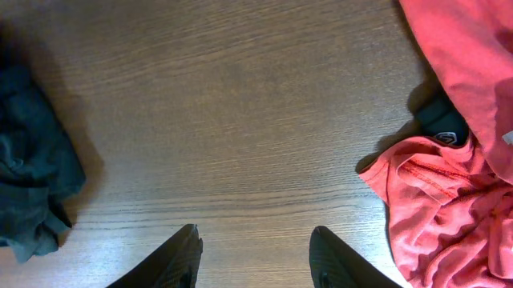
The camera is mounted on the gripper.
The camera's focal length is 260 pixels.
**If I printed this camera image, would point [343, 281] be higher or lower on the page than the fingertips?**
lower

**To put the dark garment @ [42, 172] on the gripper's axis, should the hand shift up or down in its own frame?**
down

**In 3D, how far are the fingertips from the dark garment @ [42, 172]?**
31.6 centimeters

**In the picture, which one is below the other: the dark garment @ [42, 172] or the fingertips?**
the fingertips

